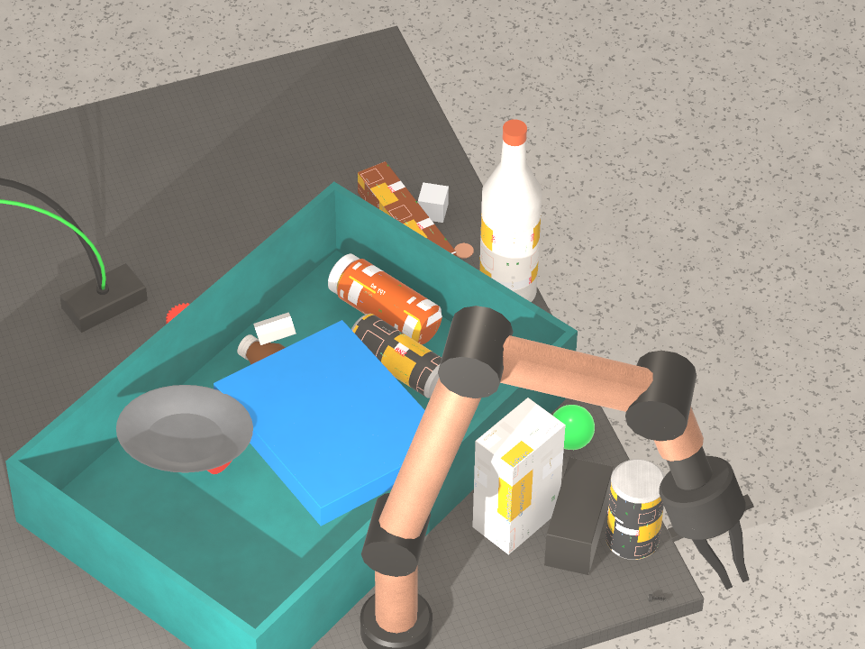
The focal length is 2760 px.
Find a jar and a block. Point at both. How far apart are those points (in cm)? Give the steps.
Jar: pixel (385, 297), depth ≈ 354.9 cm
Block: pixel (578, 516), depth ≈ 331.7 cm
Offset in the image plane ≈ 35.5 cm
Depth offset = 354.9 - 331.7 = 23.2 cm
Distance = √(offset in the image plane² + depth offset²) = √(35.5² + 23.2²) = 42.4 cm
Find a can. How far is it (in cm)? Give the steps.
Pixel: (399, 353)
Edge pixels: (387, 368), (407, 336)
Size in the image = √((407 - 387)² + (368 - 336)²) = 38 px
True size ≈ 4.8 cm
Depth = focal length × true size / size in the image = 2760 × 4.8 / 38 = 348.6 cm
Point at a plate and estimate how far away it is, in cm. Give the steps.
Pixel: (184, 428)
Edge pixels: (116, 428), (252, 428)
Size in the image = 252 - 116 = 136 px
True size ≈ 16.4 cm
Depth = focal length × true size / size in the image = 2760 × 16.4 / 136 = 332.8 cm
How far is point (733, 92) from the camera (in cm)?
518.8
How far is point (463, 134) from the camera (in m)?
5.11
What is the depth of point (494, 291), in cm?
348.6
